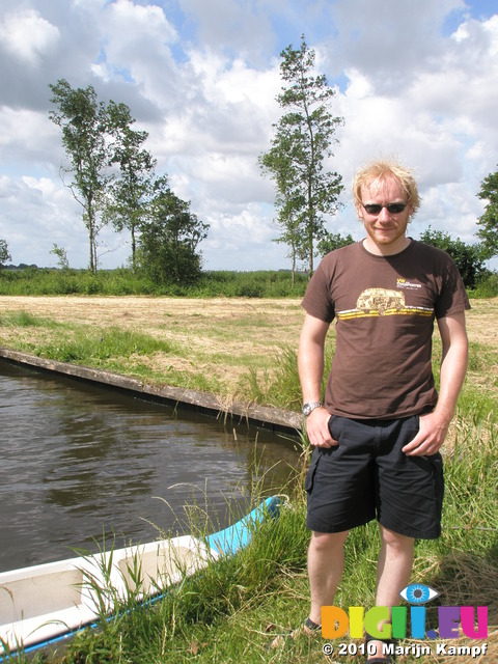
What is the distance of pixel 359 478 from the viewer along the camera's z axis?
217 cm

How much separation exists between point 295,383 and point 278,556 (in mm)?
3985

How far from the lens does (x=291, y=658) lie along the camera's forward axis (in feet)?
7.54

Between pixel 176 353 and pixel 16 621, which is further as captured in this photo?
pixel 176 353

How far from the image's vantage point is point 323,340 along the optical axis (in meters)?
2.42

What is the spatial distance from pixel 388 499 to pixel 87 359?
899 cm

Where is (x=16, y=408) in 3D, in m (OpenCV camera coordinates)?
(-3.28, 1.07, 8.20)

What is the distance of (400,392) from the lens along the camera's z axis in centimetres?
215

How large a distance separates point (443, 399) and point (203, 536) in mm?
1614

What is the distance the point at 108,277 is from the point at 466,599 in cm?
3017

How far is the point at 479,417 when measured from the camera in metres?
4.51

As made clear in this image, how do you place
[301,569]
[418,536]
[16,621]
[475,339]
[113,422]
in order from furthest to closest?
[475,339] → [113,422] → [301,569] → [16,621] → [418,536]

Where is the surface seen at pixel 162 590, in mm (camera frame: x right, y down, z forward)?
(-420, 1255, 2826)

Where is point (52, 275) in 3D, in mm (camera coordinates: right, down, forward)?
(-10455, -3007, 31000)

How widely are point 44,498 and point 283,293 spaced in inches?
984

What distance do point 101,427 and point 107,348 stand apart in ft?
11.9

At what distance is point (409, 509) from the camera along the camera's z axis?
7.00 ft

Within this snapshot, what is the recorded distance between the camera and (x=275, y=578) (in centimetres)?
306

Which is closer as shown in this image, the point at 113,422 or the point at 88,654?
the point at 88,654

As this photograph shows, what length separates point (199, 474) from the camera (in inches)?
230

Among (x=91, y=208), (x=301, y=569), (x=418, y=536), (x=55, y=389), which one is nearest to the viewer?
(x=418, y=536)

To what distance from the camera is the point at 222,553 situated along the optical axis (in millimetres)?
3004

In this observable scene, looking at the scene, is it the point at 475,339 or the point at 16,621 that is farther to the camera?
the point at 475,339
